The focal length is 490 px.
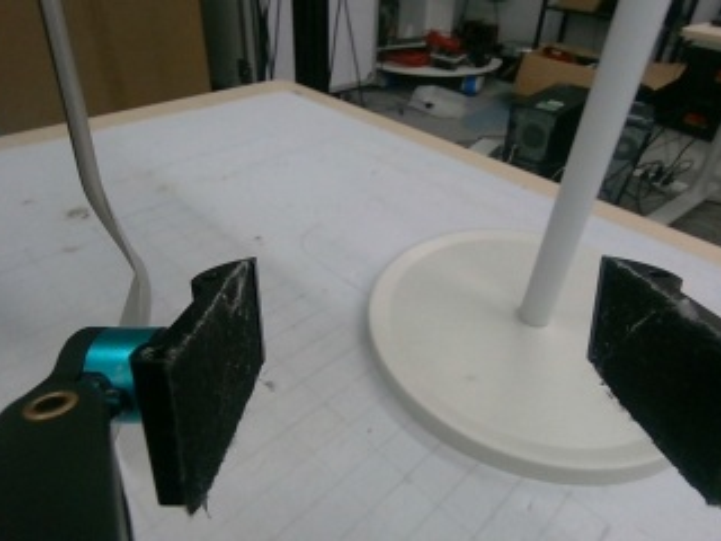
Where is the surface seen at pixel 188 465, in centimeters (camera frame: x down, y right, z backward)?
(2.8, -2.5, -7.0)

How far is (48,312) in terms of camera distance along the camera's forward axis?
0.314m

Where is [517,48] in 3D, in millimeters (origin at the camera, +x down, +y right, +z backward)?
(-1333, 941, -2899)

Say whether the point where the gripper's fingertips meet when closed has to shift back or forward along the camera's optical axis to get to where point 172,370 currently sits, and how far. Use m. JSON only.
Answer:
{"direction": "back", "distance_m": 0.045}

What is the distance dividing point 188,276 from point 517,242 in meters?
0.242

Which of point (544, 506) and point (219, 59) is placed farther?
point (219, 59)

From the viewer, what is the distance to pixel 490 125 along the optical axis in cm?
235.2

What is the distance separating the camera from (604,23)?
274.9 cm

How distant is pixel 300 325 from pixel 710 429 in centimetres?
25.5

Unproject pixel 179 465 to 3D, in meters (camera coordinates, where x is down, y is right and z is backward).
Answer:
(0.027, -0.025, -0.068)

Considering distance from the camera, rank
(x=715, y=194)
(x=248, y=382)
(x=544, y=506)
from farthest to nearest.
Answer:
(x=715, y=194) > (x=544, y=506) > (x=248, y=382)

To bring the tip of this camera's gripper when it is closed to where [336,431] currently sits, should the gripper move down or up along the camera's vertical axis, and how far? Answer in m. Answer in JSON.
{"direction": "down", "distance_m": 0.073}

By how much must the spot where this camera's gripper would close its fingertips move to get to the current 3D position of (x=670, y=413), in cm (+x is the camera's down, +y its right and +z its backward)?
(1.5, 3.8, 3.4)

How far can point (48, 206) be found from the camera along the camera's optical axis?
41.9cm

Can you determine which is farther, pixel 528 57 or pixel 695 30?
pixel 528 57

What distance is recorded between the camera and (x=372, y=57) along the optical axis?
2407 mm

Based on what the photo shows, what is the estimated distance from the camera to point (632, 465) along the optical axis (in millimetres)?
221

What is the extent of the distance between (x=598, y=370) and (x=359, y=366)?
19.0 cm

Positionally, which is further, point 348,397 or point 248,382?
point 348,397

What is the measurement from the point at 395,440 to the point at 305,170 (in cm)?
31.6

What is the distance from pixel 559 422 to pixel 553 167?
1.570 meters

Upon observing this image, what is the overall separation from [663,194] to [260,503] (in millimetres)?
1974

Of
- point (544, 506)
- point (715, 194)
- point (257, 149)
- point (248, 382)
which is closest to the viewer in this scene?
point (248, 382)

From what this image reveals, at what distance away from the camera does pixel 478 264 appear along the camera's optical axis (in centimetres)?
34.4

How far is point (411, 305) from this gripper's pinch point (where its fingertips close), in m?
0.198

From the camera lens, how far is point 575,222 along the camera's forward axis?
0.251 metres

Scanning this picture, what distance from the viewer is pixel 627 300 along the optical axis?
0.296 feet
